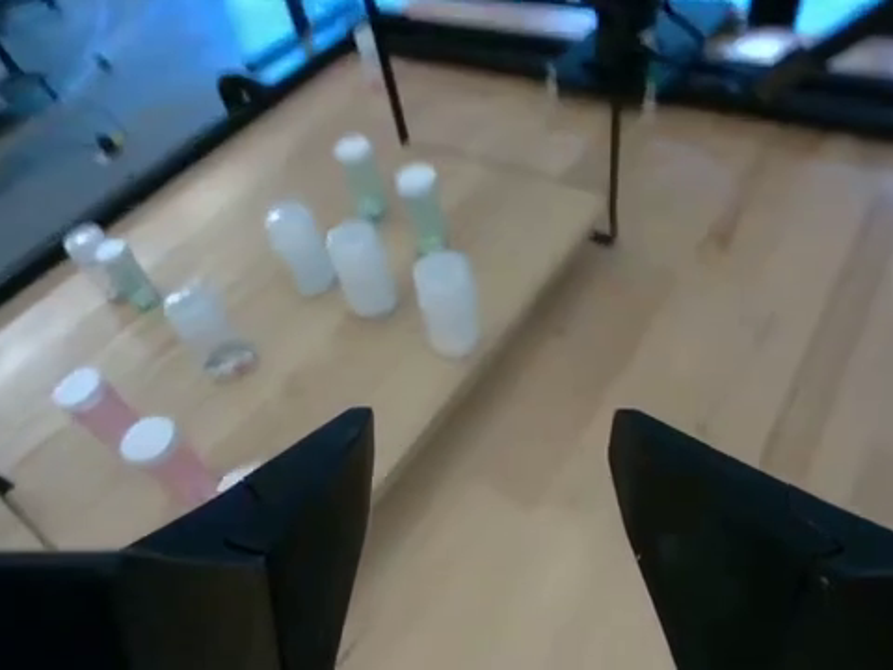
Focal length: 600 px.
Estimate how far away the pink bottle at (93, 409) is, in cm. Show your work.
Physical size: about 2.5 cm
Edge pixels: (81, 425), (110, 389)
Size in the image = sqrt((110 - 81)^2 + (425 - 389)^2) = 46 px
Distance from the camera = focal length * physical size / size in the image = 600 * 2.5 / 46 = 32.6 cm
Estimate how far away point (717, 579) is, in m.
0.073
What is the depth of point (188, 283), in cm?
53.5
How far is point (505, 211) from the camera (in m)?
0.452
